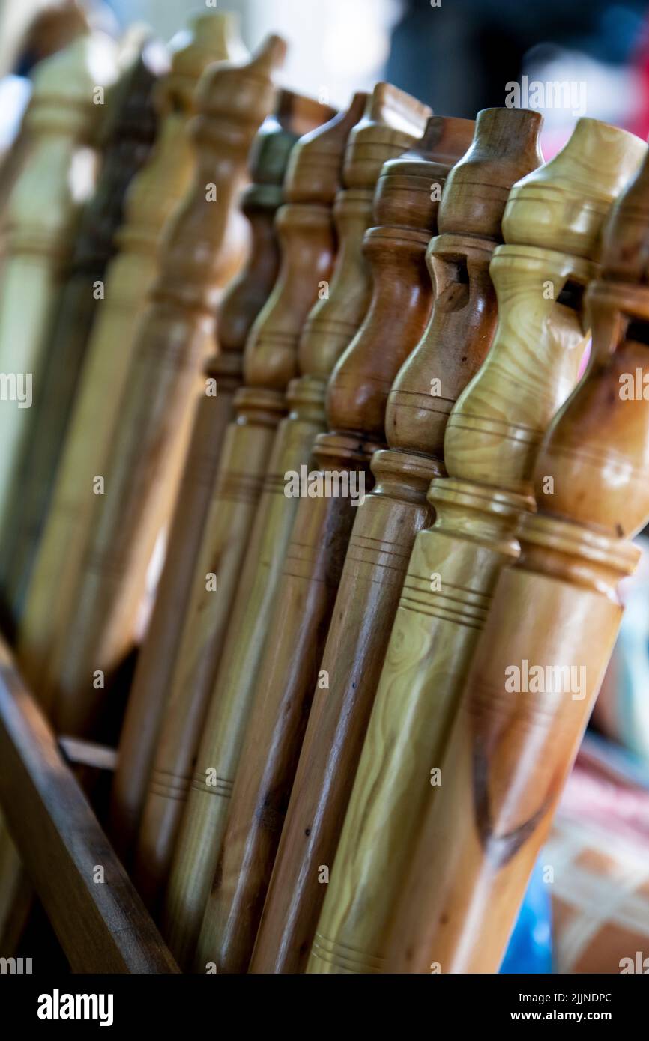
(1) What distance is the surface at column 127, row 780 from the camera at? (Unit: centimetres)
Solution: 84 cm
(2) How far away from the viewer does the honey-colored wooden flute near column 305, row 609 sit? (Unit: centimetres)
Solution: 70 cm
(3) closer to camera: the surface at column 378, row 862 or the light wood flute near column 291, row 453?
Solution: the surface at column 378, row 862
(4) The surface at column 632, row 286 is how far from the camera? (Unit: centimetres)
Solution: 58 cm
